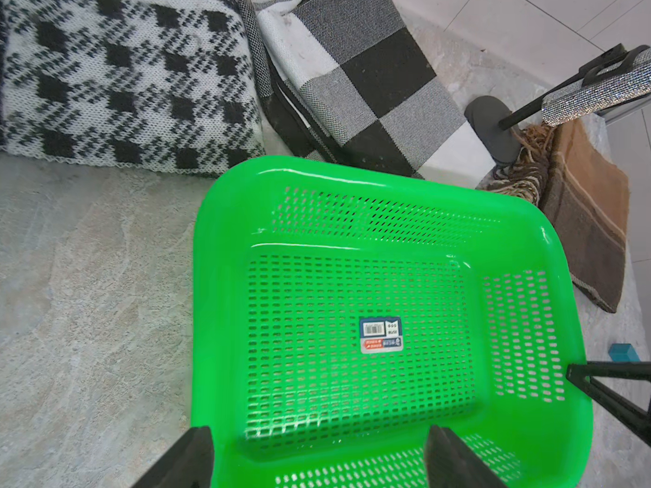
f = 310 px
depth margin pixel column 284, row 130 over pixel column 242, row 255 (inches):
2.1
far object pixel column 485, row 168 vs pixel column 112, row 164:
pixel column 485, row 168
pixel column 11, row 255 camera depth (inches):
9.1
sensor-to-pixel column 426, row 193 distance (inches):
11.2
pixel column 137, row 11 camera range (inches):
10.6
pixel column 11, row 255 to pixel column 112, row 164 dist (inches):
3.7
